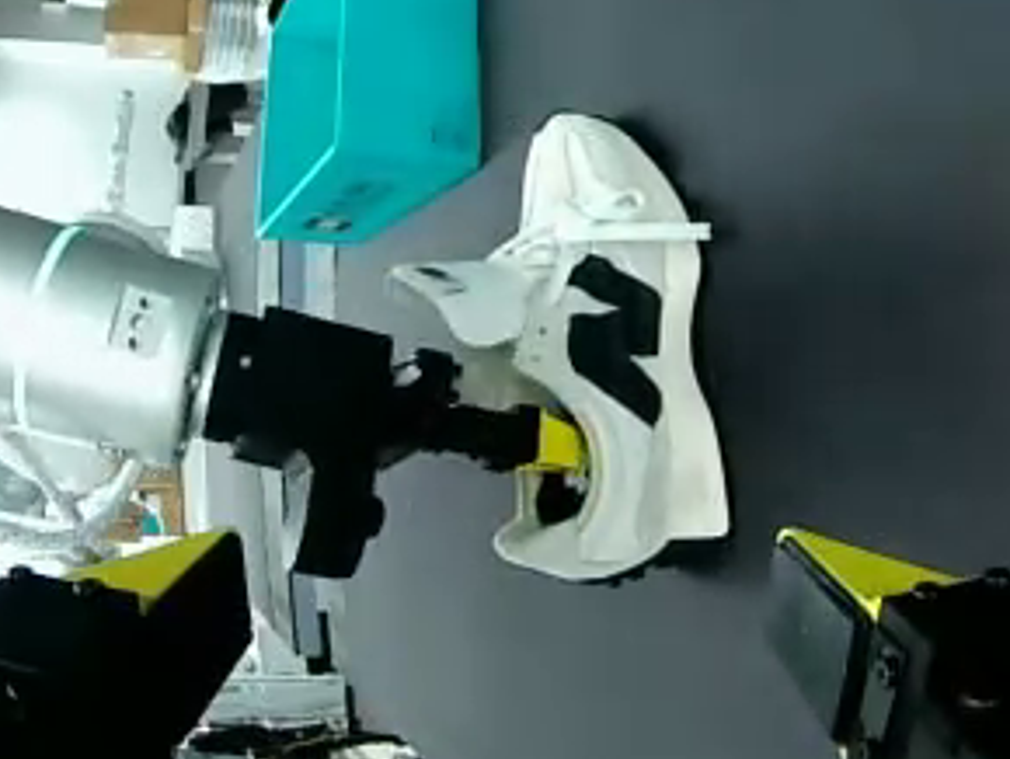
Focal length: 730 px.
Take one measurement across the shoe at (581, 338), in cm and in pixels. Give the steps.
True span ≈ 23.2 cm
Opposite edges: (525, 188), (660, 547)
Apparent span = √((660 − 525)² + (547 − 188)²) = 384 px
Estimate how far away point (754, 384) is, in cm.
37.8
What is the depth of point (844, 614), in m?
0.079
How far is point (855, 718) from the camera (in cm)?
7.4
